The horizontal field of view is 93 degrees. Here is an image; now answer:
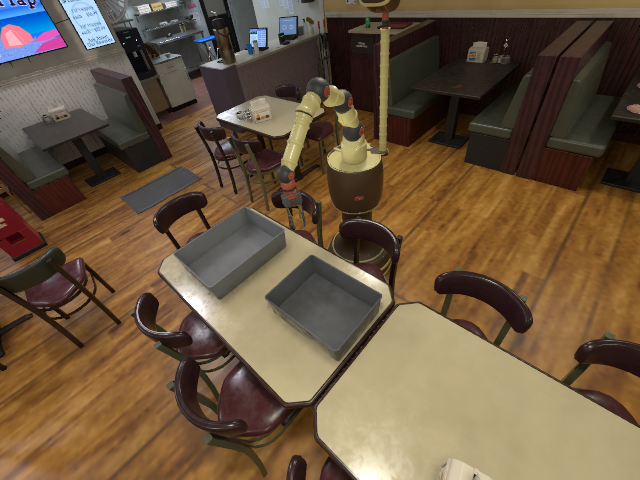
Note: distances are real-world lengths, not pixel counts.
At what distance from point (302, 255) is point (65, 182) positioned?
373.0 centimetres

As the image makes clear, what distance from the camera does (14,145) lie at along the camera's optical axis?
4136 millimetres

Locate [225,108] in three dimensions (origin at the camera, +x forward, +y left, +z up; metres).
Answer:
(4.714, 1.475, 2.053)

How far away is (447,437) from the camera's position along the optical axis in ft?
3.342

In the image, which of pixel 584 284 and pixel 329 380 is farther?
pixel 584 284

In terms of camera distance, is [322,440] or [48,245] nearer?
[322,440]

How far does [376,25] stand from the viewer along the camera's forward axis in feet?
13.950

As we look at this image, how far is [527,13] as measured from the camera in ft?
10.799

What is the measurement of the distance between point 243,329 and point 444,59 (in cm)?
446.8

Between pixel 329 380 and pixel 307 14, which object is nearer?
pixel 329 380

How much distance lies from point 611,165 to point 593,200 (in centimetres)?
71.2

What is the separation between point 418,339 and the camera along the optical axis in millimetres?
1275

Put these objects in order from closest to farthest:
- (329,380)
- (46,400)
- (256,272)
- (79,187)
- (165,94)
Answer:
(329,380) < (256,272) < (46,400) < (79,187) < (165,94)

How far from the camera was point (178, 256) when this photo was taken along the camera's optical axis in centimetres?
168.6

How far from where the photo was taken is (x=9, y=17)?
141.28 inches

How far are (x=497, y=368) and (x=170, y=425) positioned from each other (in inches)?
73.11

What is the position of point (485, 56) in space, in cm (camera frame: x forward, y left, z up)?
(367.6, -201.5, 223.4)

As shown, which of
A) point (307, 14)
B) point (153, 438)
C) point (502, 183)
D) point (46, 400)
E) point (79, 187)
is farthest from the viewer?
point (307, 14)

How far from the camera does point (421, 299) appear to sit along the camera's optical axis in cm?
226.4

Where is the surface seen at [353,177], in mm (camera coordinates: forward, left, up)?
(1819, -202, 377)

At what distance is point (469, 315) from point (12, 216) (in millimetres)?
4301

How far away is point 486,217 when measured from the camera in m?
2.799

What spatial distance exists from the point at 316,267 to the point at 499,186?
250.8 centimetres
